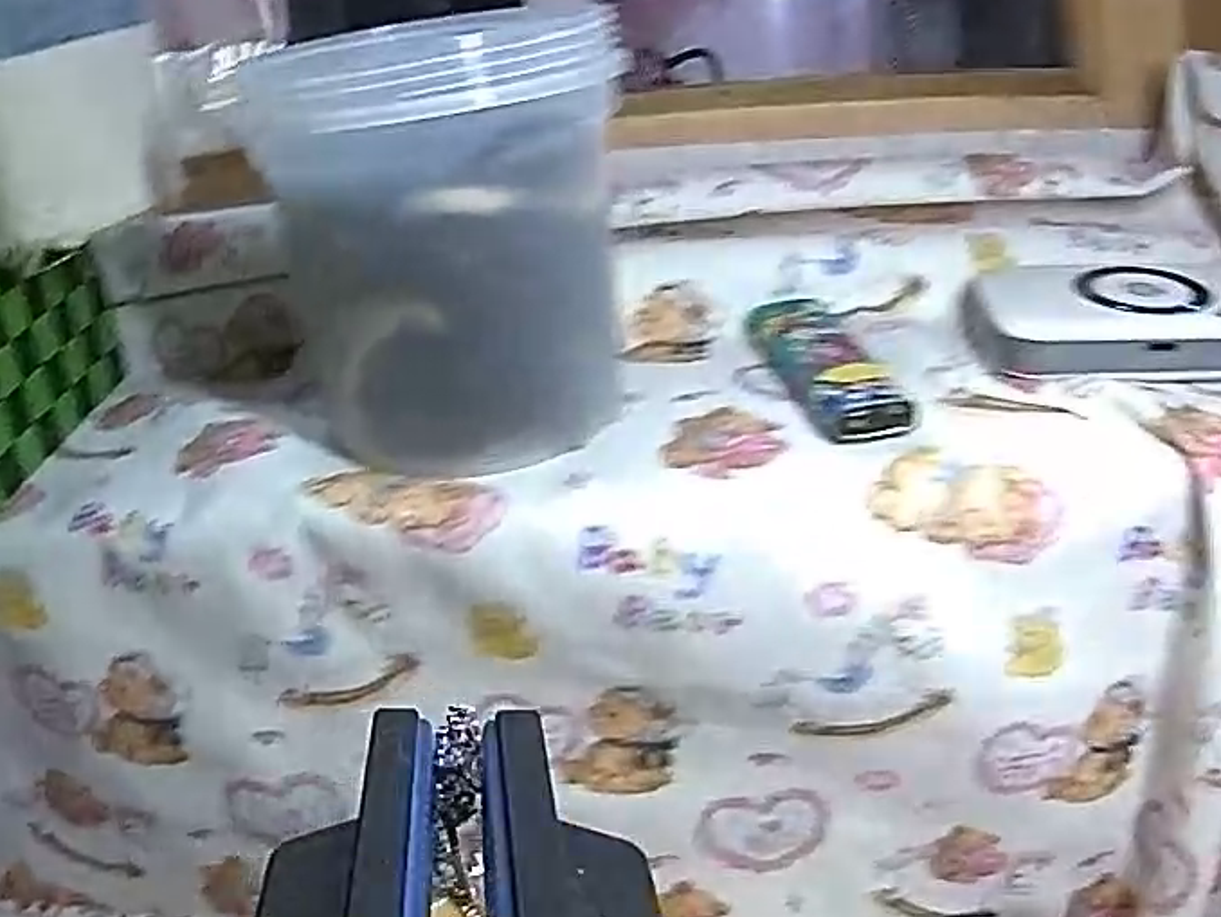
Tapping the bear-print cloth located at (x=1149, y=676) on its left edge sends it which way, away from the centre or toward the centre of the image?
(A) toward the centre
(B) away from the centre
B
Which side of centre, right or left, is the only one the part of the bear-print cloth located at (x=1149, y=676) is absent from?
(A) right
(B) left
B
